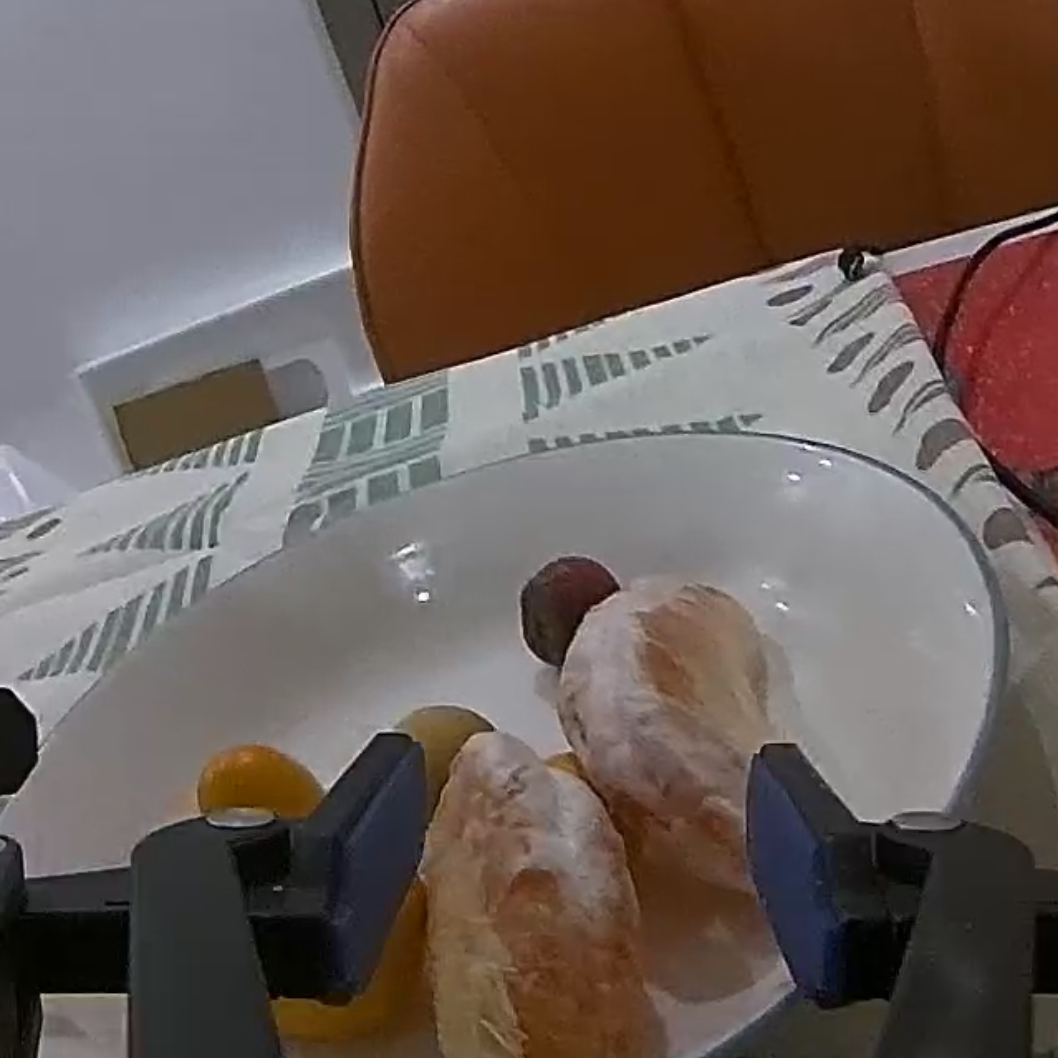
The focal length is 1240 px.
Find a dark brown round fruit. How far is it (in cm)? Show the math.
Location: (540, 605)
Opposite edges: (528, 644), (592, 559)
Size in the image = √((592 − 528)² + (644 − 559)²) = 106 px
Actual size ≈ 2.4 cm
Distance from the camera = focal length × actual size / size in the image = 1240 × 2.4 / 106 = 28.1 cm
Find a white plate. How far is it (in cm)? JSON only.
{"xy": [861, 581], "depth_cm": 23.7}
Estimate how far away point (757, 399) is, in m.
0.390
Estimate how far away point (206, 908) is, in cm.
7.9
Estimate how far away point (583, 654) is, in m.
0.217
